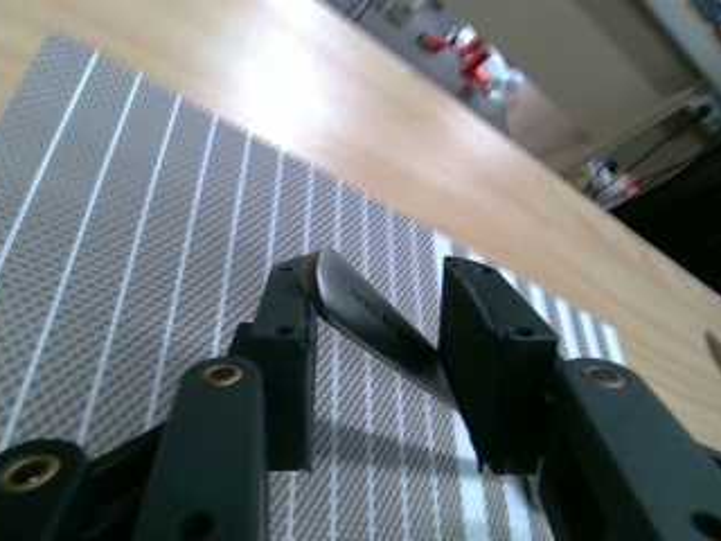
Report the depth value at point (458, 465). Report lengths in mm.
162
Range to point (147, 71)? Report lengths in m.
0.153
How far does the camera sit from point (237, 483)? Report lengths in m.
0.049
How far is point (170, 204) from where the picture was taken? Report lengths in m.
0.136
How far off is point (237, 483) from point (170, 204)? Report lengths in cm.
10.4
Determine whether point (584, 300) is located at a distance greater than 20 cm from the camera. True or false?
true
